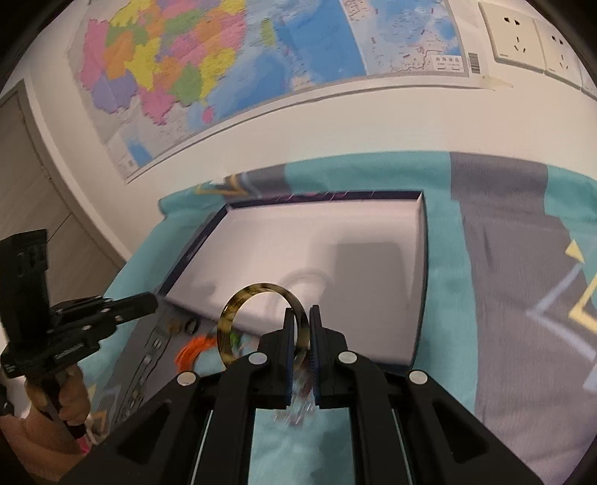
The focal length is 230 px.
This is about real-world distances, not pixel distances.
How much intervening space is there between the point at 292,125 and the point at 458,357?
353mm

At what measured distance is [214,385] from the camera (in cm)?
7.0

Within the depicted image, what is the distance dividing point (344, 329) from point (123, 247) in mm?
1533

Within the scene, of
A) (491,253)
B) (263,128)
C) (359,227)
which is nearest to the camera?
(491,253)

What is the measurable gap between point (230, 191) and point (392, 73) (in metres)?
0.360

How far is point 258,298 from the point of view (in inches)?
9.39

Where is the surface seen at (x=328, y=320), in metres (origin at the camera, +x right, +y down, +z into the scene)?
(0.025, 0.054, 0.195)

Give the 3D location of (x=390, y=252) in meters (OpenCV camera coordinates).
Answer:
(0.092, -0.006, 0.220)

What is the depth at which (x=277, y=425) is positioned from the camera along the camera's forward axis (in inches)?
5.63

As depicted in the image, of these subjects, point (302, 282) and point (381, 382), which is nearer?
point (381, 382)

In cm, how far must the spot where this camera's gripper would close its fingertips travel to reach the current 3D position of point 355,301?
8.4

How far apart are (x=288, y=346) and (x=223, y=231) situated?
29.3 cm

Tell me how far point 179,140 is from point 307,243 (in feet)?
1.235

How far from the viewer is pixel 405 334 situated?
6.32 inches

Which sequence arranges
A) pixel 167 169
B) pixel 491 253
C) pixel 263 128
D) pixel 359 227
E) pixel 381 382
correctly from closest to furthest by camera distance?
pixel 381 382 → pixel 491 253 → pixel 359 227 → pixel 263 128 → pixel 167 169

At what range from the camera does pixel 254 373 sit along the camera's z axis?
72 millimetres

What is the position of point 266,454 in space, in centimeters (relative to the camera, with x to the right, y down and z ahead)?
(-2.5, 15.1, 12.7)

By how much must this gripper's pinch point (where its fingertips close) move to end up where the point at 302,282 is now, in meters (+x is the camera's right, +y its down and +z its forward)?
(0.002, -0.012, 0.103)

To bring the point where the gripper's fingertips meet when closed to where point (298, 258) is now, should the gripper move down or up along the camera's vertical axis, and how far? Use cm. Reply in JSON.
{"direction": "up", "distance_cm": 3.7}

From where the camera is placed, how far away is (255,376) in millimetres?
72

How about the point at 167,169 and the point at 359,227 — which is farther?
the point at 167,169

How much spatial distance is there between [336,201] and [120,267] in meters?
1.510

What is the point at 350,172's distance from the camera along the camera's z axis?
0.312 meters

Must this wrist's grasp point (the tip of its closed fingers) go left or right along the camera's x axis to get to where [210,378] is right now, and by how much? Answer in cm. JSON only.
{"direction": "left", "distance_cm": 3.4}

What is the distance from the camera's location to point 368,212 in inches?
10.38

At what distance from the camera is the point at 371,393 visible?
60 millimetres
